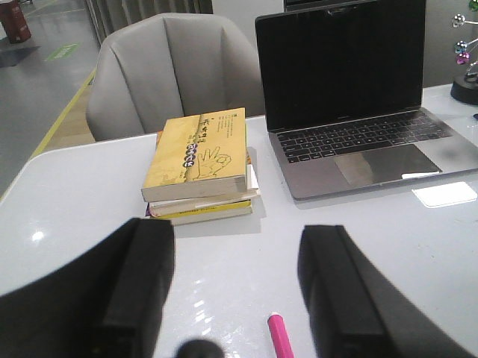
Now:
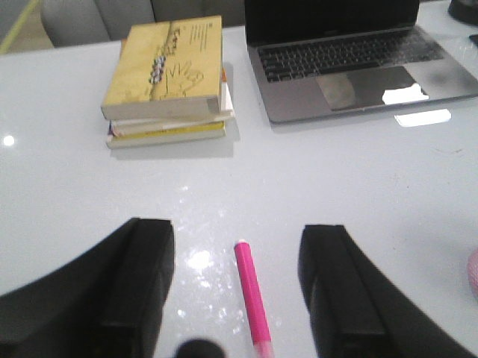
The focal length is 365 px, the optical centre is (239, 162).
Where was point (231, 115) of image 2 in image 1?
[257, 194]
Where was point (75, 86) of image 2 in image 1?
[115, 174]
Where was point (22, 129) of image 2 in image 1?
[67, 213]
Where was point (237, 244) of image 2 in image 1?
[270, 317]
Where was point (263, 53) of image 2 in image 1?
[282, 137]
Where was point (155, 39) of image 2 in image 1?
[188, 129]
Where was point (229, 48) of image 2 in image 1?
[252, 135]
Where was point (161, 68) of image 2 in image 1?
[194, 153]
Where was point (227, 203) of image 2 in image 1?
[258, 277]
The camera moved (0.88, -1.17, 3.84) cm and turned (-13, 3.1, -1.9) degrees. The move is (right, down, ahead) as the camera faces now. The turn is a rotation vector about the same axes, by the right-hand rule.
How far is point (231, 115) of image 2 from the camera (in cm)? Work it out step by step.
In image 1: (257, 194)
Lens distortion: small
Without the rotation = (257, 194) rotated by (13, -3.1, 1.9) degrees = (238, 111)
Disparity in x = 238 - 231 = 7 px, too small to triangulate
Estimated depth ~ 47.7 cm
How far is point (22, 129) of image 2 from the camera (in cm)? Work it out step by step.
In image 1: (67, 213)
Lens distortion: small
Without the rotation = (67, 213) rotated by (13, -3.1, 1.9) degrees = (43, 124)
Disparity in x = 43 - 22 = 21 px
Pixels from centre = 43 - 239 = -196 px
Depth = (focal length * move right - pixels from centre * move ahead) / disparity = (365 * 0.88 - (-196) * 3.84) / 21 = (321.2 - (-752.64)) / 21 = 1073.84 / 21 = 51.1 cm
